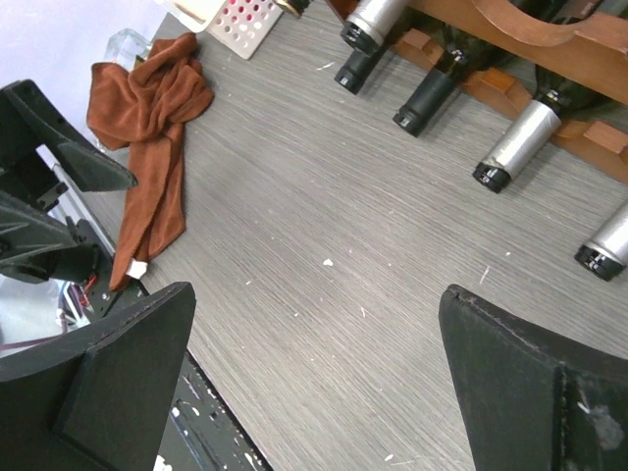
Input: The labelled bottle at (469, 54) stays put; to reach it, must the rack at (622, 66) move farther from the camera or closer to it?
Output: farther
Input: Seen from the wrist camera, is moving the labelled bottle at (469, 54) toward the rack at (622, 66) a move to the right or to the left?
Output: right
